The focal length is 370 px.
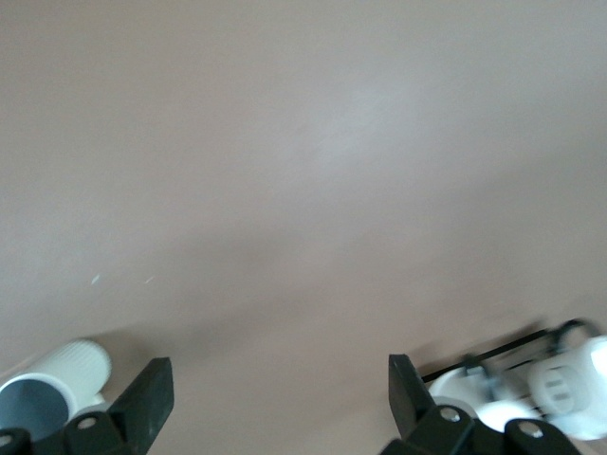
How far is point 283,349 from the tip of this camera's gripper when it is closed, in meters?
0.35

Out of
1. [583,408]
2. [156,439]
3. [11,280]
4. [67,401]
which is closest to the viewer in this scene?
[67,401]

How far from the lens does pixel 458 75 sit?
475 mm

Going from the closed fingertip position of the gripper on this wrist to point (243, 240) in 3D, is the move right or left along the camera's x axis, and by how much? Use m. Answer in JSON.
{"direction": "left", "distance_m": 0.071}

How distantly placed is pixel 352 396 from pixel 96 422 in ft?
1.55

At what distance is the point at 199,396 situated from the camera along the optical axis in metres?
0.50

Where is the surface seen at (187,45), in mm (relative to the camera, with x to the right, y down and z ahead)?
(-143, -221, 440)

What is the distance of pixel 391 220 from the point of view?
492 mm

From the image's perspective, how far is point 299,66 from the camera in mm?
455

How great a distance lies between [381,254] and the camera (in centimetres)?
49.7

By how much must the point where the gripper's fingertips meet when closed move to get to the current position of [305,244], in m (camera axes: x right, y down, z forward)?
(0.011, -0.040, 0.322)

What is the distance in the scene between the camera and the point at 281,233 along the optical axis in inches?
18.93

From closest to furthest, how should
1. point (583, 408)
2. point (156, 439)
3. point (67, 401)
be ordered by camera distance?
point (67, 401) → point (583, 408) → point (156, 439)

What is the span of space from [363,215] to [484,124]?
202 mm

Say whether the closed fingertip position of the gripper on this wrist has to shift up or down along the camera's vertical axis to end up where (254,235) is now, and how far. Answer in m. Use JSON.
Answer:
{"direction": "up", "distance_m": 0.051}

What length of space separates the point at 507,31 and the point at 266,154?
0.35 m

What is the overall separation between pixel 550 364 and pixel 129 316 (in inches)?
21.24

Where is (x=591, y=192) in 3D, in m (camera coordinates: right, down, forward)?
(0.403, -0.051, 0.513)

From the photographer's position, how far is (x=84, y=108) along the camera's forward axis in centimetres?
43.9

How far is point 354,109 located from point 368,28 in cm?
10.0

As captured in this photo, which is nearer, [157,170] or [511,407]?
[511,407]

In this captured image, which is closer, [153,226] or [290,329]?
[153,226]

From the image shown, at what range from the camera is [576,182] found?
50.9 cm

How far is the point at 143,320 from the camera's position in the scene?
47.9 cm

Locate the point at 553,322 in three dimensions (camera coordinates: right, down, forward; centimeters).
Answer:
(36.5, 13.8, 53.5)

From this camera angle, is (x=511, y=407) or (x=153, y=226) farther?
(x=153, y=226)

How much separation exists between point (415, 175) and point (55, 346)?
523mm
